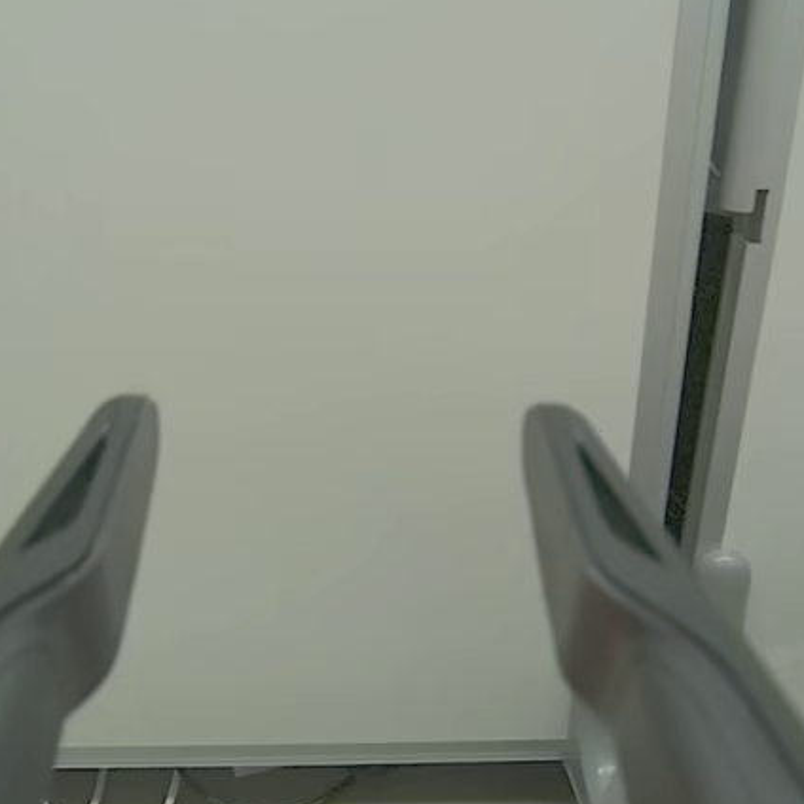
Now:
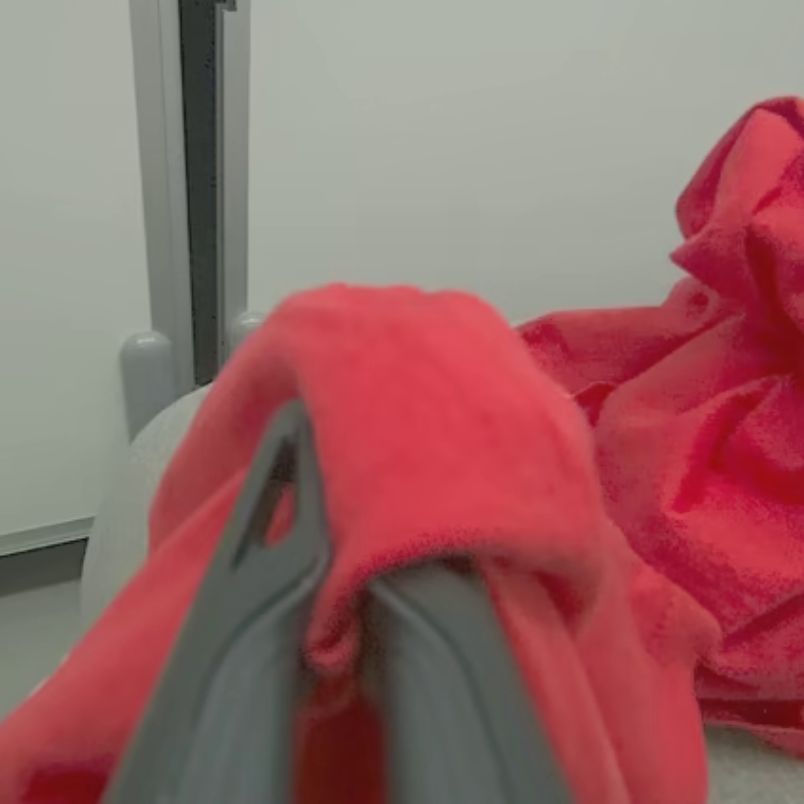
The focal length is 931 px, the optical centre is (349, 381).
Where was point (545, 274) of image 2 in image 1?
out of view
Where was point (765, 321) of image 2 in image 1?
out of view
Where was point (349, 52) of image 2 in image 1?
out of view
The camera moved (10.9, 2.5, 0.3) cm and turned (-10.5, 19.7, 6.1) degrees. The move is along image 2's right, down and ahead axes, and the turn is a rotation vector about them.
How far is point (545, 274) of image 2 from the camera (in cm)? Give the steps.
Match in image 1: out of view, so can't triangulate
Depth by eye ≈ 80.5 cm
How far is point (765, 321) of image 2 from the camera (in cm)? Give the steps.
Match in image 1: out of view, so can't triangulate
Depth by eye ≈ 24.5 cm
